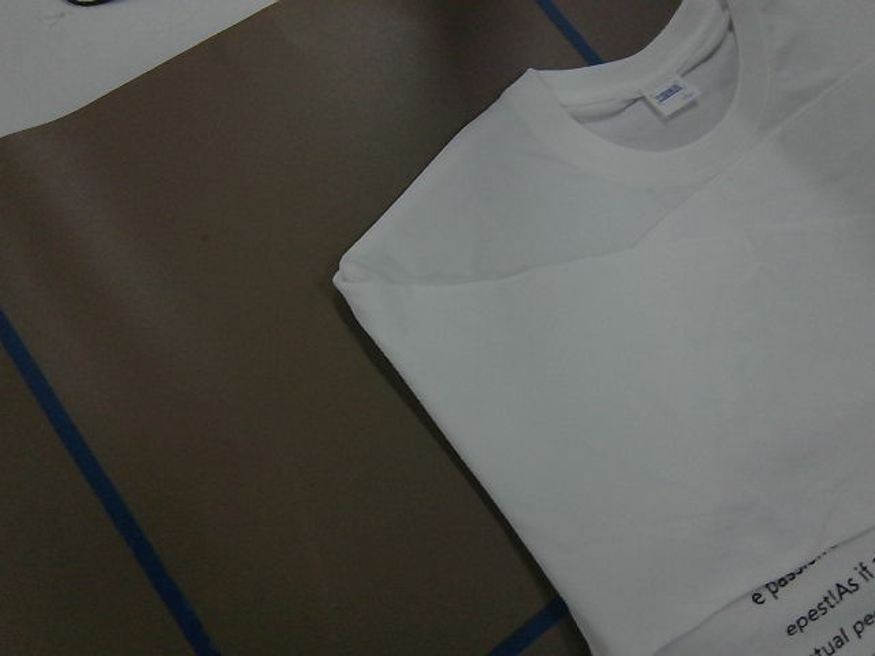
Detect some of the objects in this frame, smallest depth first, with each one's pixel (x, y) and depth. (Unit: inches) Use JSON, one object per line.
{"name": "white t-shirt", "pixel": [635, 297], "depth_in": 15.1}
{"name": "white paper sheet", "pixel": [58, 58], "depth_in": 20.2}

